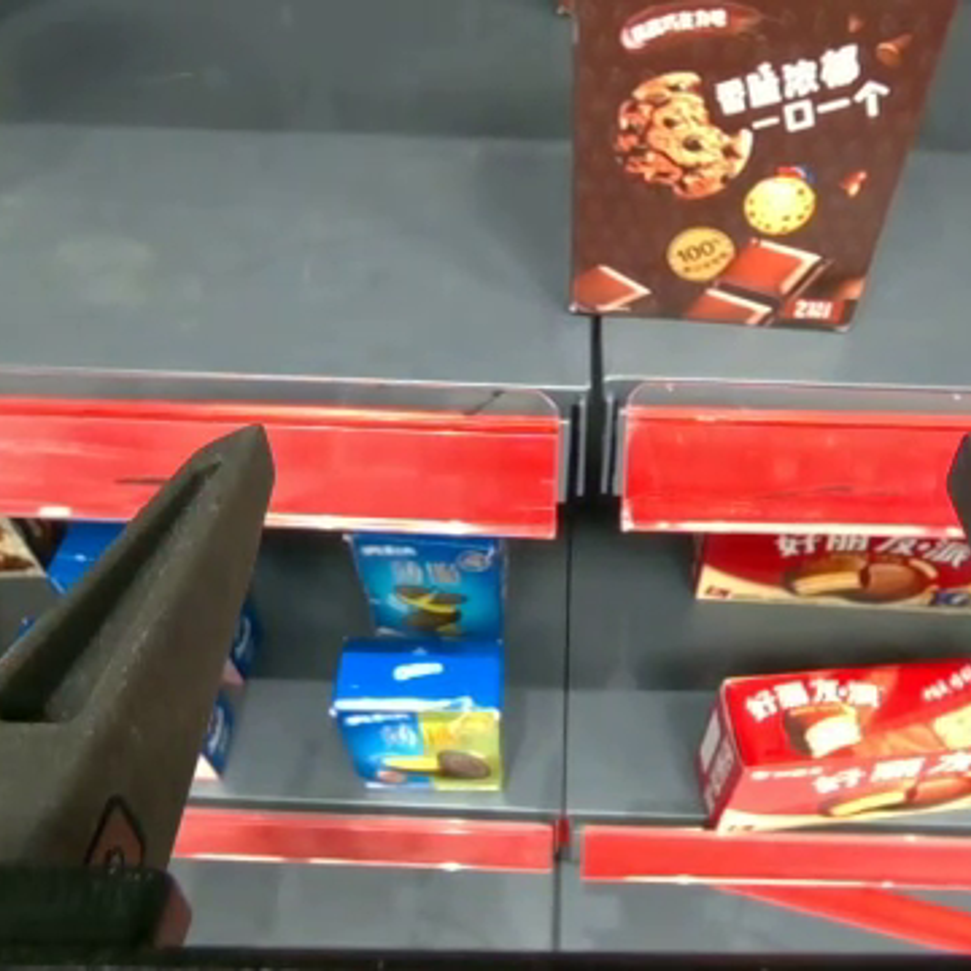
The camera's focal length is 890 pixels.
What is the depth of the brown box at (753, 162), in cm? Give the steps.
Real span ~ 9.1 cm
Edge pixels: (576, 160), (900, 164)
Span in the image = sqrt((900 - 576)**2 + (164 - 160)**2) = 324 px
Depth = focal length * real span / span in the image = 890 * 9.1 / 324 = 25.0 cm
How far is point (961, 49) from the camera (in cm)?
41.6
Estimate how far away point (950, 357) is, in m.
0.279
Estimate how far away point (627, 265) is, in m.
0.283
